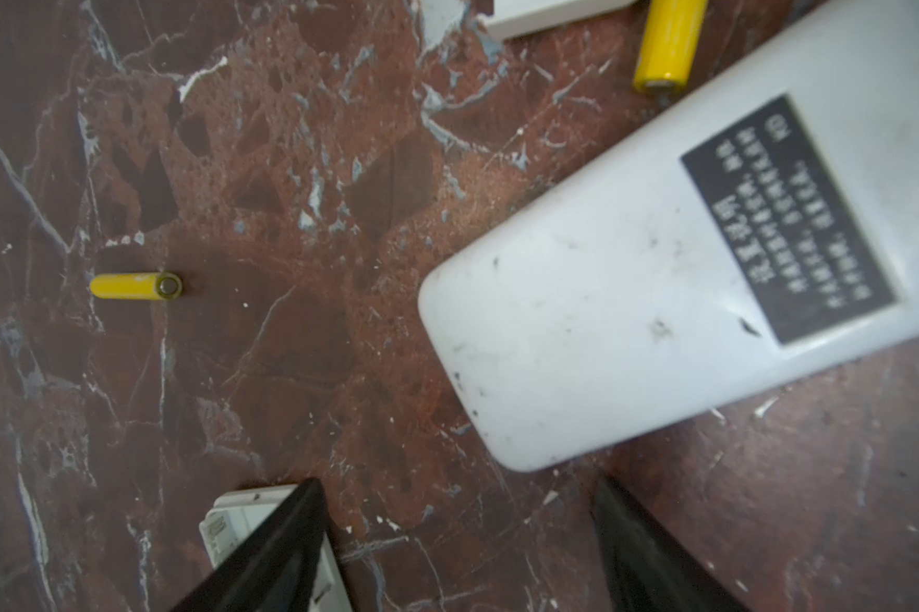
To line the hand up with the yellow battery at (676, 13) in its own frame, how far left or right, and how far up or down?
right by 0.044 m, up by 0.104 m

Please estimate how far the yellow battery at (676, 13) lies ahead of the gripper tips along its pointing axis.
approximately 0.024 m

